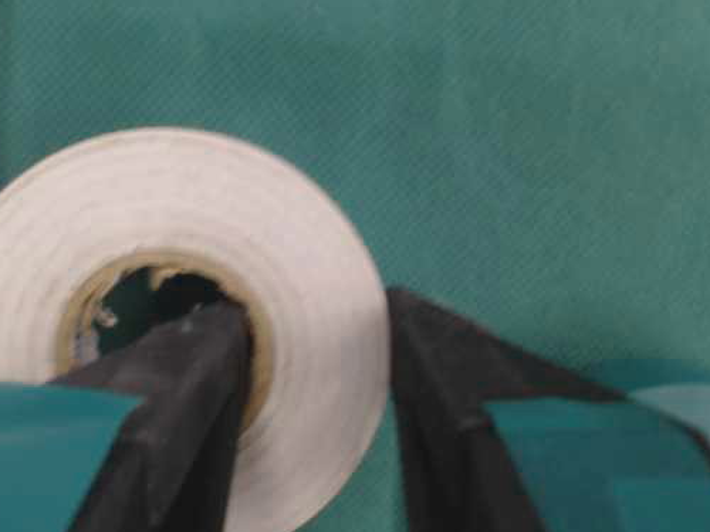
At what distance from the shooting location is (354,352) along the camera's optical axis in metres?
0.13

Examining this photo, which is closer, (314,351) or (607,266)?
(314,351)

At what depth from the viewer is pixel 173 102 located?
16.0cm

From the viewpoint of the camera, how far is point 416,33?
16.2 cm

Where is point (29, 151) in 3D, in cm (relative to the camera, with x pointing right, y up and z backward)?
(-5.8, 2.1, -16.0)

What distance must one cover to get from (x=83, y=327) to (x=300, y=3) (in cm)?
6.9

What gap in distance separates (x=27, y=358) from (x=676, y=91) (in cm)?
12.1

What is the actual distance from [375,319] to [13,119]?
0.08 metres

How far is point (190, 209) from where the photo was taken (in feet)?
0.40

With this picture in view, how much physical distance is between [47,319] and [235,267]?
28 millimetres

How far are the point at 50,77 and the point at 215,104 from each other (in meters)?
0.03

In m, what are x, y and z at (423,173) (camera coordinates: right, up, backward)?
(0.013, 0.017, -0.166)

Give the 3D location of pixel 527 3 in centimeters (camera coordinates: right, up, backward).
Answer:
(3.1, 4.7, -16.3)

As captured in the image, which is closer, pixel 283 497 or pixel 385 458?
pixel 283 497

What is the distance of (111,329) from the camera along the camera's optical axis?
14.4cm

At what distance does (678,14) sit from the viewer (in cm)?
16.5

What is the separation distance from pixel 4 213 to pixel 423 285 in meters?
0.08

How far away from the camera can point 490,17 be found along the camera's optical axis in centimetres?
16.3

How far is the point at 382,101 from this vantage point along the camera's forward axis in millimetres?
164

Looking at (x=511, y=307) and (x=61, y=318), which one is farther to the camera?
(x=511, y=307)

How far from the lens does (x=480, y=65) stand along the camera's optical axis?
0.16 meters
